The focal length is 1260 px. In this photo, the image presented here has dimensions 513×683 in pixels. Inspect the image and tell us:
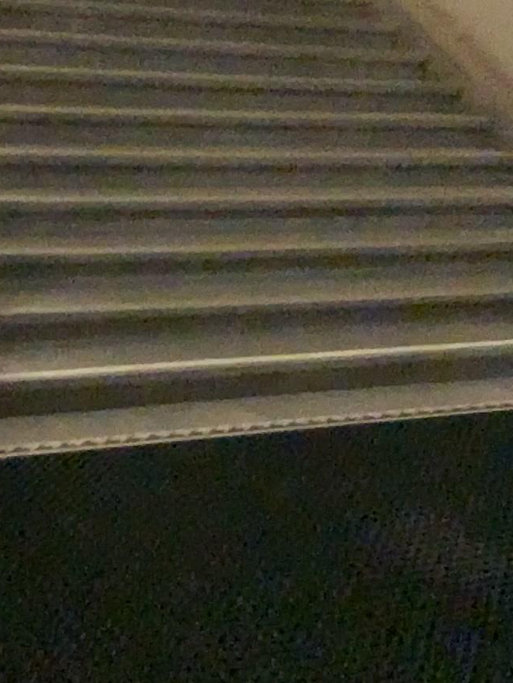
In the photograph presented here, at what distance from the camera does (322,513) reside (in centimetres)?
377

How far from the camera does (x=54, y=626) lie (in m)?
2.95

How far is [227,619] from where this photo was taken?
305 centimetres

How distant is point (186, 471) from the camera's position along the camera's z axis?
4.02 m

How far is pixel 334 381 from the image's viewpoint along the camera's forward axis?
16.3 ft

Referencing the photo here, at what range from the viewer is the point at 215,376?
4.87 m

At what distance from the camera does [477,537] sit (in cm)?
370

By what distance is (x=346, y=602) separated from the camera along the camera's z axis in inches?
126
